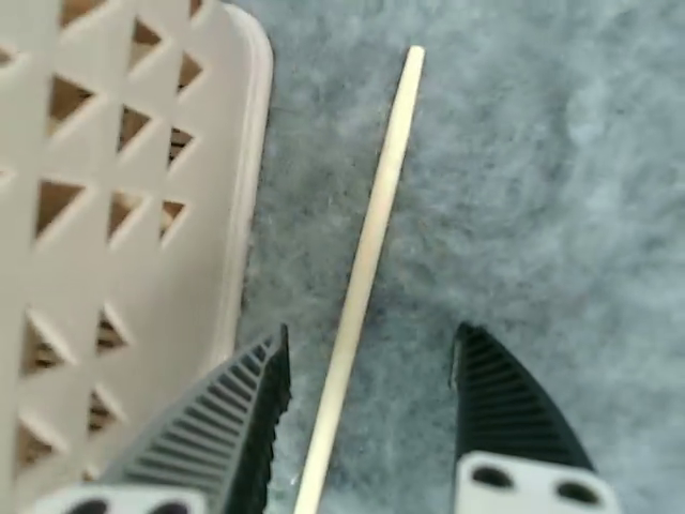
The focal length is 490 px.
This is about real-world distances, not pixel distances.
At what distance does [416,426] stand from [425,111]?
3.47 inches

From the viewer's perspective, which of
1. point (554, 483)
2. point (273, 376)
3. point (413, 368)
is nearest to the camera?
point (554, 483)

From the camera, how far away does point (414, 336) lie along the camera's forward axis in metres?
0.138

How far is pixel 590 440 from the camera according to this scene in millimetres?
130

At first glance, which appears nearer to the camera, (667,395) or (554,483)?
(554,483)

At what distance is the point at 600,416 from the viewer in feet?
0.422

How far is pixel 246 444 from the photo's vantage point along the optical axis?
0.282 feet

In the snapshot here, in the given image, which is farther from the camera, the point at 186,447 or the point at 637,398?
the point at 637,398

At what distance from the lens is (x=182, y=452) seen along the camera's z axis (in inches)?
3.26

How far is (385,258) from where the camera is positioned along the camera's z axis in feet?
0.448

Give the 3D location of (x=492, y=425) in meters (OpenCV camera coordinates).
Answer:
(0.029, 0.032, 0.089)

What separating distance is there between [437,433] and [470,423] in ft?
0.174

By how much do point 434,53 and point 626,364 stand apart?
0.311ft

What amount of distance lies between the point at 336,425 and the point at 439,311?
46 mm

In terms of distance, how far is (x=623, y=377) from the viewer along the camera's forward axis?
0.126 meters

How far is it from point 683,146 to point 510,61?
0.151 feet

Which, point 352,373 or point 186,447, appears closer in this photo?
point 186,447

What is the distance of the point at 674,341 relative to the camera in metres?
0.122

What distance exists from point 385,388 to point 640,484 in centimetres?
7.1

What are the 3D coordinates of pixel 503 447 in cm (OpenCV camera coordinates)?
(2.9, 3.4, 8.4)

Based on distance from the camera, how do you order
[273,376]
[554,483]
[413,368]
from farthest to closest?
1. [413,368]
2. [273,376]
3. [554,483]

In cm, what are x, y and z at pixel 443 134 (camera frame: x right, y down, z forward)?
(3.0, -3.1, 13.0)

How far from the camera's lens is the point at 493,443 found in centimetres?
8.5
